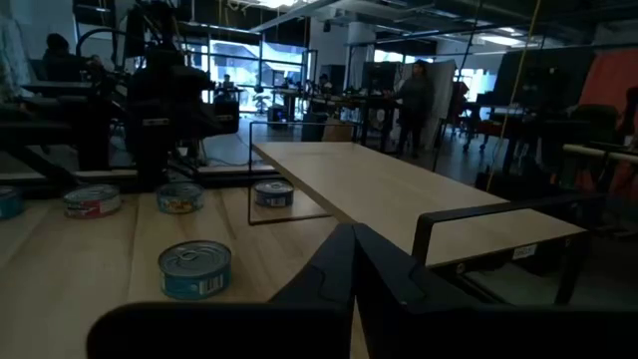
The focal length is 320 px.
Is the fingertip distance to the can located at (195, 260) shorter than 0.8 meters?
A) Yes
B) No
A) Yes
